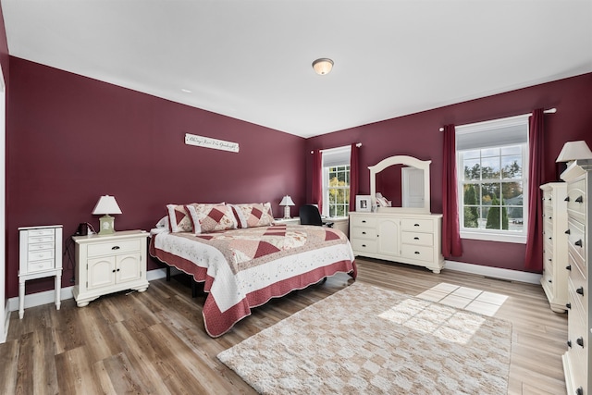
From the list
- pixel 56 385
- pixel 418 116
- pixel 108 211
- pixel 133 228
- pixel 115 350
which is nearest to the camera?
pixel 56 385

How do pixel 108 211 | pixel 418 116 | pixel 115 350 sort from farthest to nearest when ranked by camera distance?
pixel 418 116 > pixel 108 211 > pixel 115 350

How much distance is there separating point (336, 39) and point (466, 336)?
2.73 meters

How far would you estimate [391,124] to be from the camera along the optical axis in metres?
4.71

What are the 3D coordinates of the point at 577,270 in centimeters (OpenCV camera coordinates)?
(142, 37, 132)

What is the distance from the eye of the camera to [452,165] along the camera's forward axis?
12.9 feet

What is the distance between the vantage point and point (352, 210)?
203 inches

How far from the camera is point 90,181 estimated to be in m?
3.13

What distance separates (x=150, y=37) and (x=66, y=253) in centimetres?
250

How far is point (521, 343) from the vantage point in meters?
2.00

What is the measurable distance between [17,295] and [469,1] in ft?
15.7

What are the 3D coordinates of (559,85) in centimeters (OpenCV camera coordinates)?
(319, -135, 317)

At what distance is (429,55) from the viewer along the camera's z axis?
2639 mm

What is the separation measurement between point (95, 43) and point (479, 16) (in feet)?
10.9

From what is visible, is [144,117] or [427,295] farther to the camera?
[144,117]

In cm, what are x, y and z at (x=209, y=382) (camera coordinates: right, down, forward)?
(-53, 112, 159)

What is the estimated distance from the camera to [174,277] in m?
3.63

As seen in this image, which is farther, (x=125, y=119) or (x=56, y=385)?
(x=125, y=119)

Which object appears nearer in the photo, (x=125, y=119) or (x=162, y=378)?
(x=162, y=378)

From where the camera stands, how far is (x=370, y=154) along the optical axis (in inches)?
197

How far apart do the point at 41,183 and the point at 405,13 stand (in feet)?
12.7

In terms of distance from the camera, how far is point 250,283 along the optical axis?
7.77ft

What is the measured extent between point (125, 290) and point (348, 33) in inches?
142
